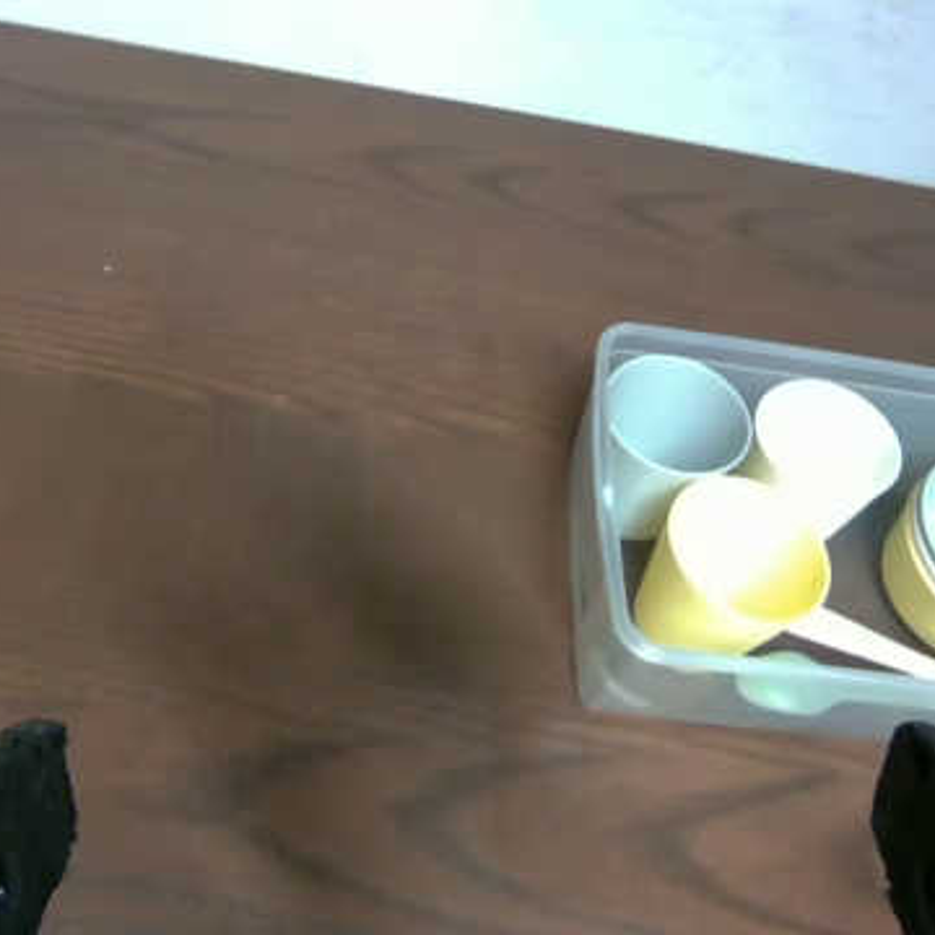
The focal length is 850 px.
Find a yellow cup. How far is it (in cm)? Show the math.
Pixel: (725, 518)
Opposite edges: (657, 542), (818, 607)
Size in pixels = sqrt((818 - 657)^2 + (607 - 542)^2) = 174 px
Actual size ≈ 7.6 cm
Distance = focal length * actual size / size in pixels = 850 * 7.6 / 174 = 37.1 cm
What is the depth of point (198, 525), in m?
0.440
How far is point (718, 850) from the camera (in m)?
0.390
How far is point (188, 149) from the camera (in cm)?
60.9
